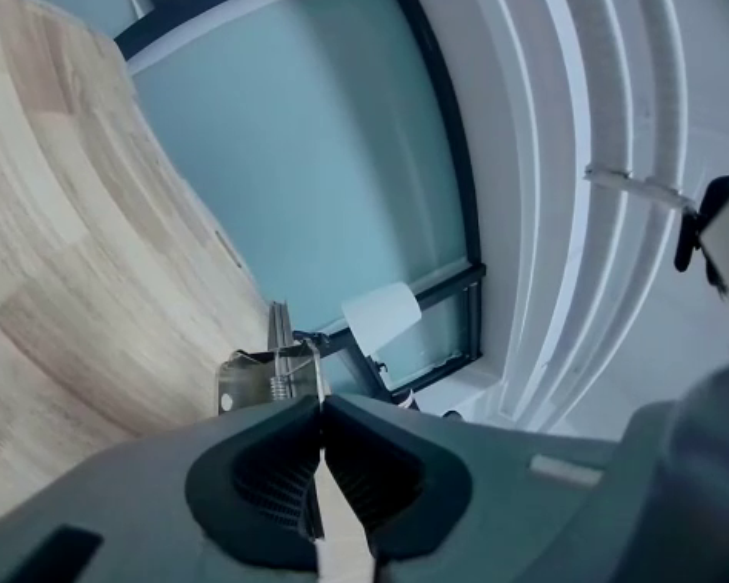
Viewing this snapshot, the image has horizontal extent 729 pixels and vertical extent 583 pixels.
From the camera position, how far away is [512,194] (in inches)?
34.86

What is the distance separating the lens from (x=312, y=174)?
2.868 feet

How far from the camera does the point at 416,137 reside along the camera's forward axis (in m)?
0.931

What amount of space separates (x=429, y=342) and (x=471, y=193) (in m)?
1.055

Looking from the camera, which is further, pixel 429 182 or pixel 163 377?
pixel 429 182

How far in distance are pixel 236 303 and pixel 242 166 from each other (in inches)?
24.79

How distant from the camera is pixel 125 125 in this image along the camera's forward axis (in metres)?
0.230

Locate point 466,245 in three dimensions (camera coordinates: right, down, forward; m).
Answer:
(0.610, -0.267, 1.347)

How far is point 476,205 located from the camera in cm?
115.2

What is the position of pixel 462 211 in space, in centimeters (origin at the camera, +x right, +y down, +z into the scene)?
(54.0, -42.7, 121.5)

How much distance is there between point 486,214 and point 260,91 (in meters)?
1.156

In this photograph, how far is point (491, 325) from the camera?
62.28 inches

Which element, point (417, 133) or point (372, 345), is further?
point (417, 133)

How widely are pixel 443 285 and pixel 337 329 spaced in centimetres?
66.9

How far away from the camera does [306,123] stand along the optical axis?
76.1 cm

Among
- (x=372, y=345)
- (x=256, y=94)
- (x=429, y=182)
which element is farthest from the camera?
(x=429, y=182)

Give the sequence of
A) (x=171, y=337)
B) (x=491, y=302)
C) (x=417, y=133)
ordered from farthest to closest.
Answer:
(x=491, y=302) → (x=417, y=133) → (x=171, y=337)

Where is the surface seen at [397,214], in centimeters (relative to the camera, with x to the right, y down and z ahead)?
(16.6, -36.9, 110.0)

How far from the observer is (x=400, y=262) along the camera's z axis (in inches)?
49.32

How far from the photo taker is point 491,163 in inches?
35.42

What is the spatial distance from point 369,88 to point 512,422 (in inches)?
126.36

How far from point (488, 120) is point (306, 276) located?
1.046m

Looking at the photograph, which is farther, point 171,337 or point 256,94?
point 256,94
